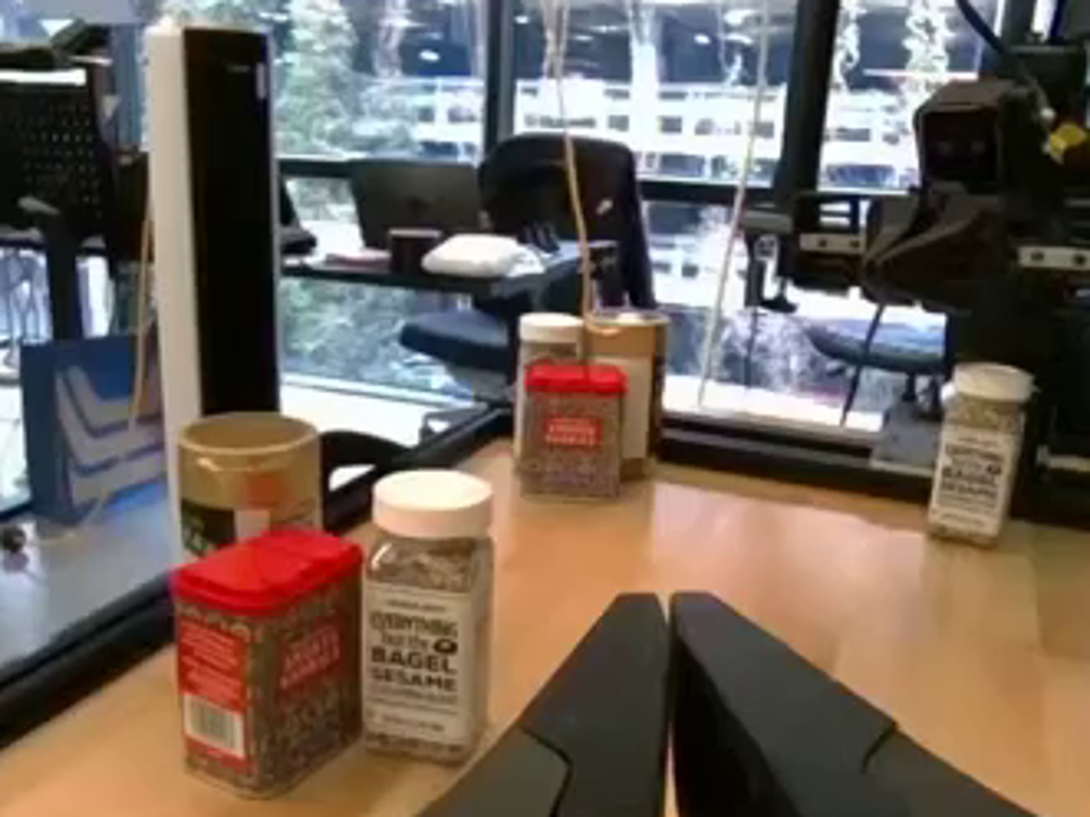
Which side edge of the image, right or left, would the lid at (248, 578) reach first if pushed sideways along the shortest route out?
=> left
Would cropping away the right half of the photo leave the lid in it?
=> yes
